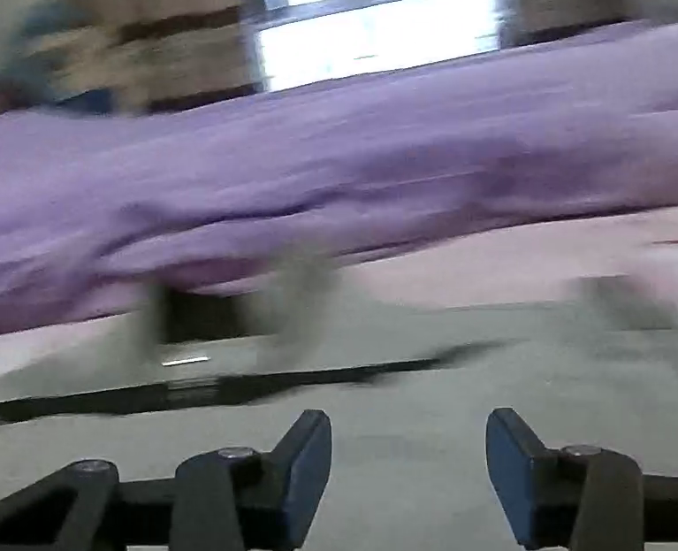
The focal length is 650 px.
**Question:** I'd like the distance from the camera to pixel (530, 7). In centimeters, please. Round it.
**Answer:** It's 226 cm away.

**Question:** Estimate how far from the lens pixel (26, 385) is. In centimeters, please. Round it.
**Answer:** Roughly 42 cm.

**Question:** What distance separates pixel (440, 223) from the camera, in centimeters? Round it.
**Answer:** 54 cm or so.

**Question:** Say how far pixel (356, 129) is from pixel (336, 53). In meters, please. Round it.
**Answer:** It comes to 3.14 m.

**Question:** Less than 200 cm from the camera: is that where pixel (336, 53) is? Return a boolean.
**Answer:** False

